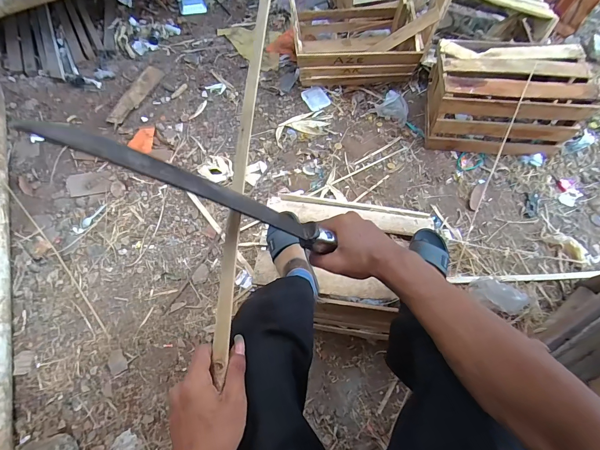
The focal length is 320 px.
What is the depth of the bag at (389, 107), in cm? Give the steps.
Edge pixels: (375, 105), (407, 117)
Real size ≈ 18.5 cm
Apparent size = √((407 - 375)² + (117 - 105)²) = 34 px
Distance from the camera = focal length × real size / apparent size = 320 × 18.5 / 34 = 174.1 cm
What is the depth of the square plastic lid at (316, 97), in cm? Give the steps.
Edge pixels: (308, 88), (322, 109)
Real size ≈ 14.5 cm
Apparent size = √((322 - 308)² + (109 - 88)²) = 25 px
Distance from the camera = focal length × real size / apparent size = 320 × 14.5 / 25 = 185.6 cm
